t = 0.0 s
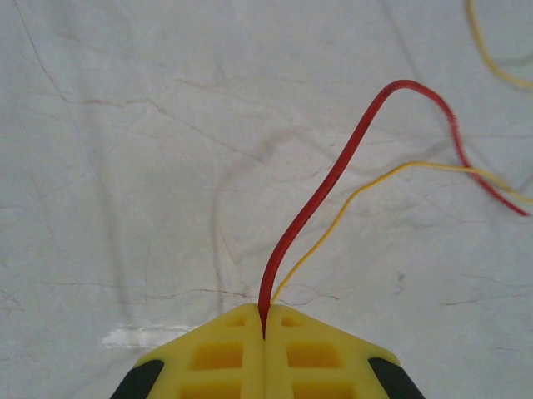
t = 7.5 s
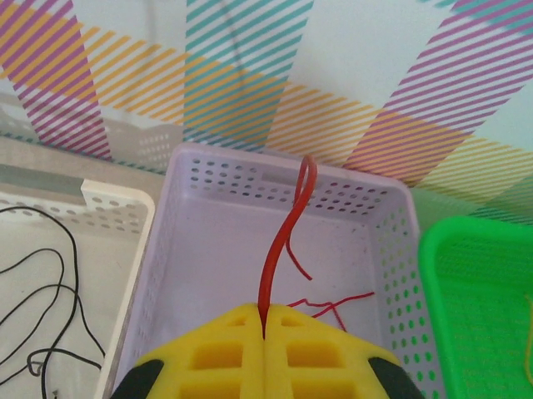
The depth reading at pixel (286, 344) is 7 cm.
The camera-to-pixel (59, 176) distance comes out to 28 cm.
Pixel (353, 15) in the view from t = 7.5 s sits 23 cm from the camera.
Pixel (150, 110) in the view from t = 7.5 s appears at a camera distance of 33 cm.
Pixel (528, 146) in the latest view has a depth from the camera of 30 cm.
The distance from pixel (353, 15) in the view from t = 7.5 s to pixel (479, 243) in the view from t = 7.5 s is 27 cm.
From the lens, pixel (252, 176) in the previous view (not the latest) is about 16 cm away.
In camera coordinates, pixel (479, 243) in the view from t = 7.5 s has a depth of 34 cm.
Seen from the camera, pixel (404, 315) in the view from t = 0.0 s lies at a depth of 19 cm.
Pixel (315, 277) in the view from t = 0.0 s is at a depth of 17 cm.
